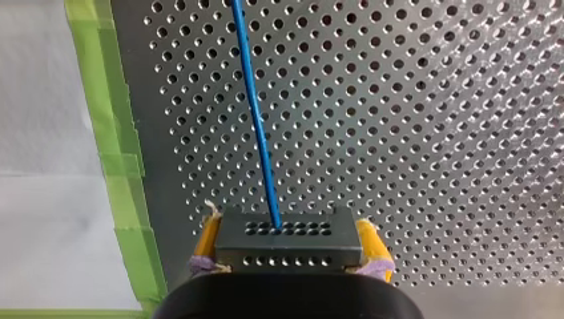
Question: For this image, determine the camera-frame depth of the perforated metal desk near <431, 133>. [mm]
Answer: 372

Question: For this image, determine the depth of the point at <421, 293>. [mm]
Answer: 463

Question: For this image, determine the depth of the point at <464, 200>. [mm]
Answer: 402

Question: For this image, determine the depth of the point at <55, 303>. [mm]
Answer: 516

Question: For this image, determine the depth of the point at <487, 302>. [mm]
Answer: 464

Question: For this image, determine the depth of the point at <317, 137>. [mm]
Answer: 381

